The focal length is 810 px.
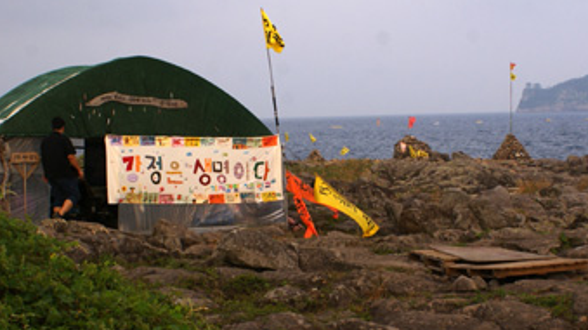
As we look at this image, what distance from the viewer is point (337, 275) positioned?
36.9ft

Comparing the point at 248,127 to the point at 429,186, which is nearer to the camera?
the point at 248,127

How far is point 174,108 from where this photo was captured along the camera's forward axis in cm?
1618

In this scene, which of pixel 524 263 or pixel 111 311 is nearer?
pixel 111 311

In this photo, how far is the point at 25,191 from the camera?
14949 millimetres

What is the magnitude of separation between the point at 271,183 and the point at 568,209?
248 inches

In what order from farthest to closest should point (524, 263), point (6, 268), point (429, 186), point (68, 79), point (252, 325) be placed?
point (429, 186)
point (68, 79)
point (524, 263)
point (252, 325)
point (6, 268)

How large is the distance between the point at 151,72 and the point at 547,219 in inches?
325

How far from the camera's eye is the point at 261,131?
664 inches

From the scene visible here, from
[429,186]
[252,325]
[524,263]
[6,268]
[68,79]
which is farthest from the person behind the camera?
[429,186]

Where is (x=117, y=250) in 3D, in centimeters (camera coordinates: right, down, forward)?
(-257, 125, 1189)

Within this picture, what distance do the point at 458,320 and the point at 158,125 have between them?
8904 millimetres

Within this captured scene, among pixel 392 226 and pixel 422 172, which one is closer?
pixel 392 226

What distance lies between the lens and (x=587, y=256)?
471 inches

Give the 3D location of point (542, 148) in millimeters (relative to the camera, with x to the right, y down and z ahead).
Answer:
(22202, -1469, 71360)

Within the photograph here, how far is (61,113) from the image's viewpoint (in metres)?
15.1

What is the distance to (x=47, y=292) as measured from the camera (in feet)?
19.7

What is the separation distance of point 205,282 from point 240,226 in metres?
5.72

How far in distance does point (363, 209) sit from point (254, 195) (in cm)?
283

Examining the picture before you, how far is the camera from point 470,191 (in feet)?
69.9

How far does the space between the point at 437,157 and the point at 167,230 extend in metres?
20.0

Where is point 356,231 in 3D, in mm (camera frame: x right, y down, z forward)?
(1245, 1326, 16053)

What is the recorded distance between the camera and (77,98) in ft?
50.0
